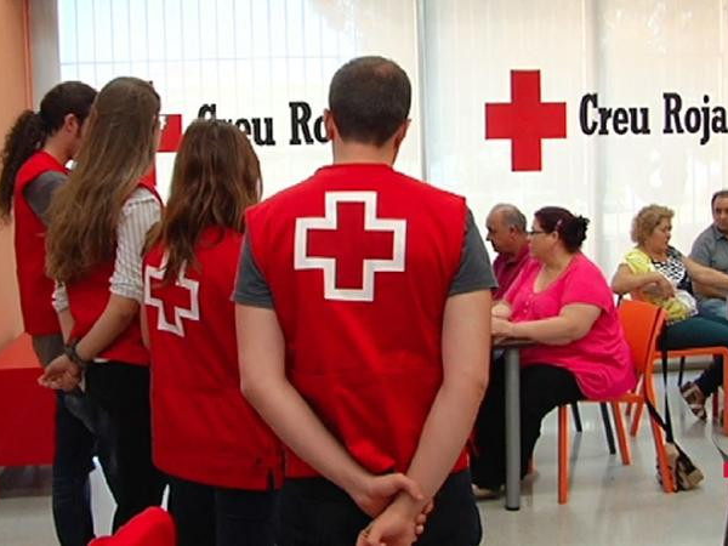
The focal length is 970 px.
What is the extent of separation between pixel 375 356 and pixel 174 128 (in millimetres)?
3803

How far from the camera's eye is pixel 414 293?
1.27 metres

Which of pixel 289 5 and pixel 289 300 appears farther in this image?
pixel 289 5

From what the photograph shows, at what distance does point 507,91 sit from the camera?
5.01 metres

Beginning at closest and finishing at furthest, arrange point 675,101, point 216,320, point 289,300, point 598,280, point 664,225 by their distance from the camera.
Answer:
point 289,300 → point 216,320 → point 598,280 → point 664,225 → point 675,101

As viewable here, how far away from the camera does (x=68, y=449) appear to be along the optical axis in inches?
89.4

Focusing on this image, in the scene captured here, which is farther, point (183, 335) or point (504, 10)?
point (504, 10)

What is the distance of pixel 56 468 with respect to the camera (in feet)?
7.55

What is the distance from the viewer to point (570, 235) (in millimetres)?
3452

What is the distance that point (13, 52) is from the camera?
14.6 feet

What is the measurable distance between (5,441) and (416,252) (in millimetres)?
2618

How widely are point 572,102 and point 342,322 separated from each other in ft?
13.3

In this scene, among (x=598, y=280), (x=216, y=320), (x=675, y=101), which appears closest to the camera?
(x=216, y=320)

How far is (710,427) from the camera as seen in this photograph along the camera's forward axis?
167 inches

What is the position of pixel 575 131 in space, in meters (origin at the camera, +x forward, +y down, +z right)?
(5.08, -0.74, 1.10)

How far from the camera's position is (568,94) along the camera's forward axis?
16.6 ft

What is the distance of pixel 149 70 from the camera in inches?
190

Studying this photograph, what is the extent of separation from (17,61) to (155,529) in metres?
4.06

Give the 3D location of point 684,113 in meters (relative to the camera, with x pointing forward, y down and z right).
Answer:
(5.12, -0.84, 1.69)

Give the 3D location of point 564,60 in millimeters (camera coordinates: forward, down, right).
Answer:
(5026, -1098, 1036)

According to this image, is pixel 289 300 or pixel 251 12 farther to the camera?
pixel 251 12

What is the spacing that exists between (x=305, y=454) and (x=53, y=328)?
113 centimetres

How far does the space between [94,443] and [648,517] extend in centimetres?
183
